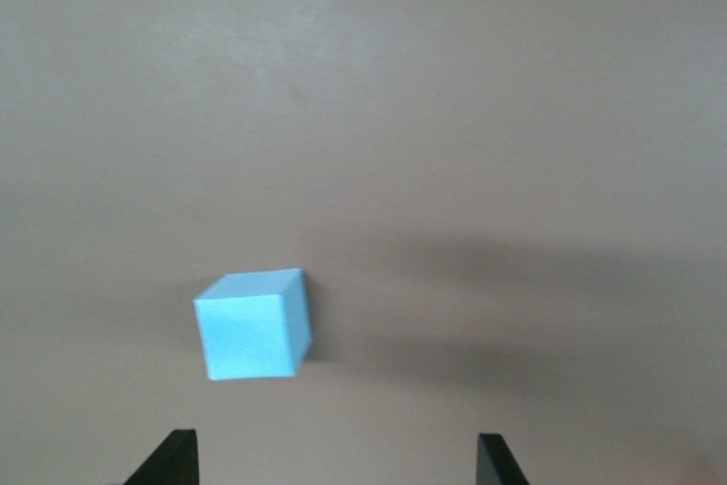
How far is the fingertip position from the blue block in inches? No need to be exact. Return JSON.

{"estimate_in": 6}

